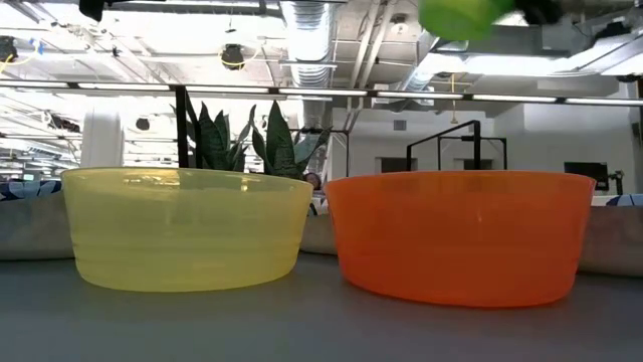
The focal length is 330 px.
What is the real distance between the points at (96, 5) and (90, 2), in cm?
0.7
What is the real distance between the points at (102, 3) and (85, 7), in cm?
2.4
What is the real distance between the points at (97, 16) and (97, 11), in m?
0.008
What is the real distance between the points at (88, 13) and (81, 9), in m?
0.010
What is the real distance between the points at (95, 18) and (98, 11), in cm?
1.3
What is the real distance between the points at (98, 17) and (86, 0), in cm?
2.4
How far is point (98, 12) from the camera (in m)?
0.465
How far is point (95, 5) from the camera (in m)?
0.457
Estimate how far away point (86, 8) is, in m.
0.457
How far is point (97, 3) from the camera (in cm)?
45.6
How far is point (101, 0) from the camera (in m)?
0.456
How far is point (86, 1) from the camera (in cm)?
45.1
